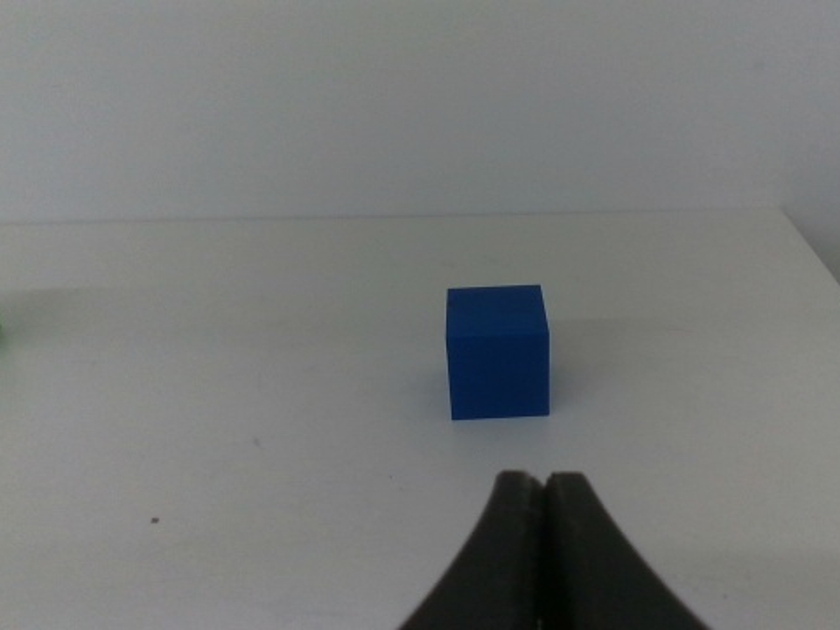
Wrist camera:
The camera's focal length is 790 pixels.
Query: How far forward of the tool tip is the blue cube, along the tool axis?
Result: 25.4 cm
Query: lateral offset of the blue cube from the gripper fingers?
Result: left 0.7 cm
